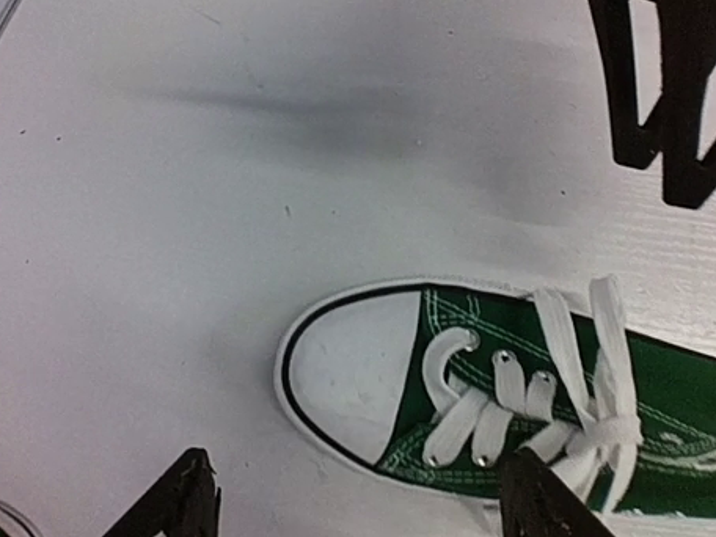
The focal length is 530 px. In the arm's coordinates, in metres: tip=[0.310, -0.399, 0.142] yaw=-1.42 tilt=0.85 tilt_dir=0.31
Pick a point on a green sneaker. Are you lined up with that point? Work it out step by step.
Green sneaker: at (418, 382)
Going straight down, the gripper lands at: (415, 441)
Offset right in the image ≈ 0.001 m
Offset up in the image ≈ 0.022 m
Image right, in the arm's axes = (cos(yaw), sin(yaw)) = (cos(-1.42), sin(-1.42)) = (0.150, -0.989)
Image up, in the arm's axes = (-sin(yaw), cos(yaw)) = (0.989, 0.150)
Move = offset right * image right + offset up * image up = 0.001 * (0.150, -0.989) + 0.022 * (0.989, 0.150) = (0.022, 0.002) m
New position = tip + move = (0.310, -0.399) + (0.022, 0.002) = (0.332, -0.397) m
Distance to move = sqrt(0.022^2 + 0.002^2) = 0.022 m
Lined up (within 0.02 m)? 0.022 >= 0.02, so no
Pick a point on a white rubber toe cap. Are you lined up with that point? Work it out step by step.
White rubber toe cap: at (344, 355)
Going straight down, the gripper lands at: (415, 441)
Offset right in the image ≈ -0.026 m
Offset up in the image ≈ 0.033 m
Image right, in the arm's axes = (cos(yaw), sin(yaw)) = (cos(-1.42), sin(-1.42)) = (0.150, -0.989)
Image up, in the arm's axes = (-sin(yaw), cos(yaw)) = (0.989, 0.150)
Move = offset right * image right + offset up * image up = -0.026 * (0.150, -0.989) + 0.033 * (0.989, 0.150) = (0.029, 0.031) m
New position = tip + move = (0.310, -0.399) + (0.029, 0.031) = (0.339, -0.368) m
Distance to move = sqrt(0.029^2 + 0.031^2) = 0.042 m
Lined up (within 0.02 m)? 0.042 >= 0.02, so no
